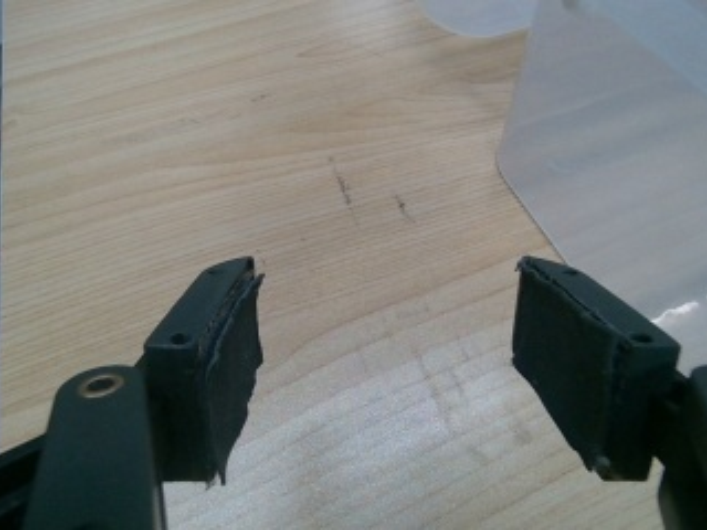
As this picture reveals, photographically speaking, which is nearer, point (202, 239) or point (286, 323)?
point (286, 323)

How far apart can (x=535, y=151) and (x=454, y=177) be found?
3.8 cm

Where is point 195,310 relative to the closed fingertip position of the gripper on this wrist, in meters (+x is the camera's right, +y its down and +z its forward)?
(-0.032, 0.000, -0.035)

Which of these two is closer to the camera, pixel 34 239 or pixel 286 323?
pixel 286 323

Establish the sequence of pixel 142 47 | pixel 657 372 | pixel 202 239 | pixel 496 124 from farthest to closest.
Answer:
pixel 142 47 → pixel 496 124 → pixel 202 239 → pixel 657 372

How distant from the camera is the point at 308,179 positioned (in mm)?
217

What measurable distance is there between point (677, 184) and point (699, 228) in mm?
14

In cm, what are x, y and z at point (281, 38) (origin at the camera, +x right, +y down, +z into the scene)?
(-4.1, -13.0, 27.3)

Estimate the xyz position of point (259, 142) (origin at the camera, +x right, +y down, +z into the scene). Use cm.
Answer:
(-4.6, -5.9, 23.1)

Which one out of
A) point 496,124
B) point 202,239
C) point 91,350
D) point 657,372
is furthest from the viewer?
point 496,124

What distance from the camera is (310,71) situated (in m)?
0.257

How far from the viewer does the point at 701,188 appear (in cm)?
12.7

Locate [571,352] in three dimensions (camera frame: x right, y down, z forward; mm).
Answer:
(37, 15, 83)

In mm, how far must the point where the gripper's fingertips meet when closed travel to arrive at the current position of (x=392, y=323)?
68

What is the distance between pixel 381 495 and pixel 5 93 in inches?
11.03

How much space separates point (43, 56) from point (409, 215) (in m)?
0.237

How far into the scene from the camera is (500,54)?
10.25 inches

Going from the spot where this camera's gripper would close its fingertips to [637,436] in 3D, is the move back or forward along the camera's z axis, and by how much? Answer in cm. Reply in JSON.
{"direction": "back", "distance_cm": 4.0}

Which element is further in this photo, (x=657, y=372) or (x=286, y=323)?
(x=286, y=323)

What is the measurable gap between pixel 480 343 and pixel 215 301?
0.118 meters

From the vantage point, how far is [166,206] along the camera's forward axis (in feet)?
0.695

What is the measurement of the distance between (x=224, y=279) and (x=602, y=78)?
0.127 m

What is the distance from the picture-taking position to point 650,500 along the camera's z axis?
14.7 cm

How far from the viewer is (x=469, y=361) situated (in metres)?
0.172

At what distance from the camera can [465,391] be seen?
0.545ft

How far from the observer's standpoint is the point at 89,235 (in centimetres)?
20.5

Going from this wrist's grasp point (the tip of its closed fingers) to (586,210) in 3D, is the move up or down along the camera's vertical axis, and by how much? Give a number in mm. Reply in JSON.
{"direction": "up", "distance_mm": 27}
